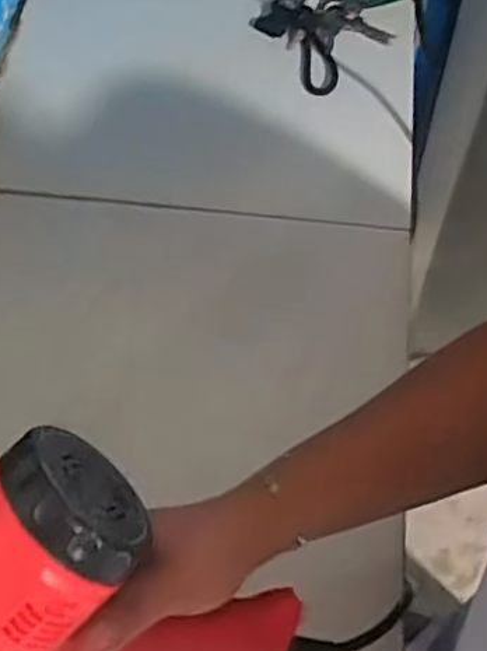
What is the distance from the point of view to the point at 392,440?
448 mm

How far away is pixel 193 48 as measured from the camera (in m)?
0.791

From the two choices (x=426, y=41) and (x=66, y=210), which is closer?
(x=66, y=210)

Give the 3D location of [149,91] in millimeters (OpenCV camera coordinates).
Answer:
(-91, -226, 764)

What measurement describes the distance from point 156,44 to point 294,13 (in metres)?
0.142

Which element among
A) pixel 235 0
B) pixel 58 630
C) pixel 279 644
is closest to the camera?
pixel 58 630

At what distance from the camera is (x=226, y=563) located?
1.348 feet

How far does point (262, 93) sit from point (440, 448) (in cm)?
42.4

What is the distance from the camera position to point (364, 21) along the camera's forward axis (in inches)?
31.43

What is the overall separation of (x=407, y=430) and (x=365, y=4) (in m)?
0.522

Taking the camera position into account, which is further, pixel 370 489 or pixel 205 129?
pixel 205 129

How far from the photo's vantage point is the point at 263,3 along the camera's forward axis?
799 millimetres

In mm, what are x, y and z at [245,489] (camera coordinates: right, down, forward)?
(1, 84, 439)

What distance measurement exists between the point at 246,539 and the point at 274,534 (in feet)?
0.064

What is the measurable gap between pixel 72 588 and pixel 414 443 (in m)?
0.206

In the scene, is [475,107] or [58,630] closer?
[58,630]

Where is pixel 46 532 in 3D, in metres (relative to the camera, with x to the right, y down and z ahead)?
(-0.073, 0.076, 0.312)

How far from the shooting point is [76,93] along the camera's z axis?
770mm

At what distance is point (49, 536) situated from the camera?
31.2 centimetres

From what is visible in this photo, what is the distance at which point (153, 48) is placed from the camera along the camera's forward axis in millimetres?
787

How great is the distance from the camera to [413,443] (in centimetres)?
44.9

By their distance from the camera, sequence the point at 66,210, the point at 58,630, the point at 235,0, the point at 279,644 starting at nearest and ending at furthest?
the point at 58,630 → the point at 279,644 → the point at 66,210 → the point at 235,0

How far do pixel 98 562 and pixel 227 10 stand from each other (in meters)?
0.639
